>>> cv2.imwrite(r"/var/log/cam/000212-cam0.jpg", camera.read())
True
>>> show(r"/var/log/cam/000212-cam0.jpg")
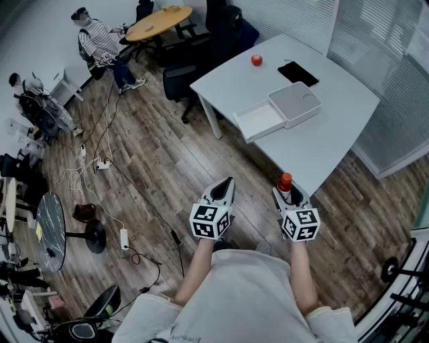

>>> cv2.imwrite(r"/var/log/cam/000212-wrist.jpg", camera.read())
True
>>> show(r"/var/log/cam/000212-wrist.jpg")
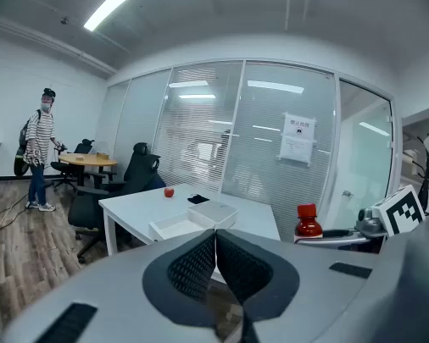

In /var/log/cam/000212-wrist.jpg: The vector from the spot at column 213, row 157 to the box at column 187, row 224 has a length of 0.91 m.
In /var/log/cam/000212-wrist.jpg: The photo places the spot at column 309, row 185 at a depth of 1.12 m.
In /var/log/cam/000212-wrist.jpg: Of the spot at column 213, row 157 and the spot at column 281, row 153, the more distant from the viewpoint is the spot at column 213, row 157.
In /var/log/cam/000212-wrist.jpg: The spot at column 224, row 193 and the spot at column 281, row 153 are 0.72 m apart.
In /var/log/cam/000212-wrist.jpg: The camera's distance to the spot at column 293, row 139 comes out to 1.15 m.
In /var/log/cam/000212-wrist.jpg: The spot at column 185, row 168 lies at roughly 1.51 m from the camera.
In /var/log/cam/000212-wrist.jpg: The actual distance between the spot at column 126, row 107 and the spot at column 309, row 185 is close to 2.87 m.
